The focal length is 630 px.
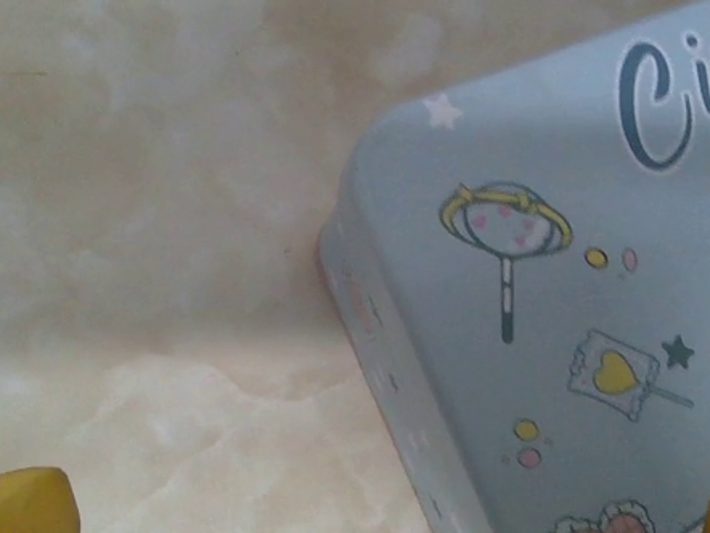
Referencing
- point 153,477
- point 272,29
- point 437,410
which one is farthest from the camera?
point 272,29

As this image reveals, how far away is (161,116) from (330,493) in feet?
0.358

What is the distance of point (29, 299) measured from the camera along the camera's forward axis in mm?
160

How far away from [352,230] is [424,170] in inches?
0.63

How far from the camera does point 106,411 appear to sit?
0.521 ft

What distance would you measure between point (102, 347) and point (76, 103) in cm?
6.4

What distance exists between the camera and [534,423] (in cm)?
9.7

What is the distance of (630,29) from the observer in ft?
0.357

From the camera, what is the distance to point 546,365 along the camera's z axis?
3.88 inches

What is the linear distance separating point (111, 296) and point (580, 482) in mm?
120

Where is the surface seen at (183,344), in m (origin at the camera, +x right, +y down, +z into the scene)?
(-0.044, 0.020, 0.164)

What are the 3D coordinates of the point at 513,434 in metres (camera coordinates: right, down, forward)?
(0.025, 0.026, 0.096)

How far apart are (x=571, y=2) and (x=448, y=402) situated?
154 mm

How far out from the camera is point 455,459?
0.099 m

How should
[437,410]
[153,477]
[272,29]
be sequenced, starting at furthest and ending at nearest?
[272,29]
[153,477]
[437,410]

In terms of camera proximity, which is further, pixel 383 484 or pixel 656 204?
pixel 383 484

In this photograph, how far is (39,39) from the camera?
16.9 centimetres

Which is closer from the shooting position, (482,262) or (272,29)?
(482,262)

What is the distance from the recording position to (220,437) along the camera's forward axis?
0.531 feet

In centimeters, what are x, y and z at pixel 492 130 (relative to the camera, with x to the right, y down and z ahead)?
(2.2, -2.2, 10.2)

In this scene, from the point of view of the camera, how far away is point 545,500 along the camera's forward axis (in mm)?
96

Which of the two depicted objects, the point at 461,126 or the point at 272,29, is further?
the point at 272,29
